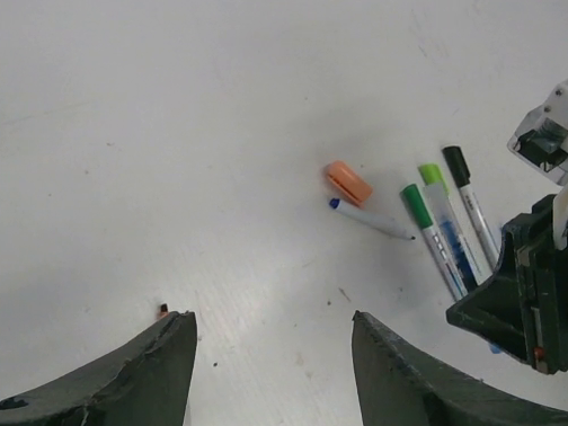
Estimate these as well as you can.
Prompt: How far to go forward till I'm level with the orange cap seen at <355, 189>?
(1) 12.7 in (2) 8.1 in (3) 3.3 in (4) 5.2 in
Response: (2)

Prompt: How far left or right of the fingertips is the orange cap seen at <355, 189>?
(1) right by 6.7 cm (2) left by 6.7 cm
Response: (1)

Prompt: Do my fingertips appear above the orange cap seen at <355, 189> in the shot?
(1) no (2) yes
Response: (1)

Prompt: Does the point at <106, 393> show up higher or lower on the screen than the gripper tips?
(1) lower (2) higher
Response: (1)

